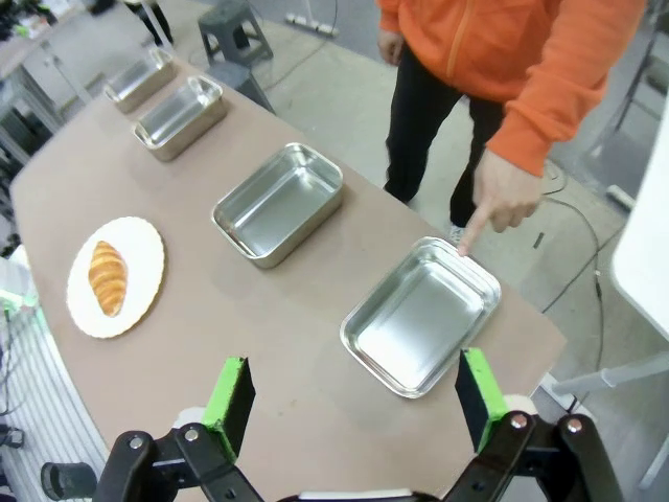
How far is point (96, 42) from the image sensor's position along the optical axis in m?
2.890

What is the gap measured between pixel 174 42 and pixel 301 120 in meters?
1.673

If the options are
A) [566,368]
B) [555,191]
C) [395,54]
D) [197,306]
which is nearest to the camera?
[197,306]

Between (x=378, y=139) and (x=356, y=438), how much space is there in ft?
5.240

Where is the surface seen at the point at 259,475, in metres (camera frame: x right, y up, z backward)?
(-0.098, -0.281, -0.428)

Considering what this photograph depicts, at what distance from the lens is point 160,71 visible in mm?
756

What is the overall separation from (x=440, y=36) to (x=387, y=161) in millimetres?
1095

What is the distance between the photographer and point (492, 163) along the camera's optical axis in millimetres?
440

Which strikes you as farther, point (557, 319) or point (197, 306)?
point (557, 319)

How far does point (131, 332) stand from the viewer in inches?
21.09

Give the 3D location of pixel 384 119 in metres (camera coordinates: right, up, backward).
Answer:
(0.253, 0.720, -1.846)

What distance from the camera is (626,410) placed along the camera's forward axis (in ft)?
3.539

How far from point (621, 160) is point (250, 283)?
2.002 metres

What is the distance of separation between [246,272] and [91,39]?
4.252 meters

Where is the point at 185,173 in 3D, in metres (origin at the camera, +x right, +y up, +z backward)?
(-0.279, 0.161, -0.653)

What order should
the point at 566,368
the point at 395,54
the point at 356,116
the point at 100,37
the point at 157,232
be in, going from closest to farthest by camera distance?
the point at 157,232 < the point at 395,54 < the point at 566,368 < the point at 356,116 < the point at 100,37

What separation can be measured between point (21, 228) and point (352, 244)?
808 mm

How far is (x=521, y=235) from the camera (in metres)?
1.465

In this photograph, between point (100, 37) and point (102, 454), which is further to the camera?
point (100, 37)

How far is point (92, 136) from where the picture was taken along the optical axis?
76.7 cm

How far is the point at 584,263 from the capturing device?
1367 millimetres

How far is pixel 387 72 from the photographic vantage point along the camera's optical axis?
2.004 m
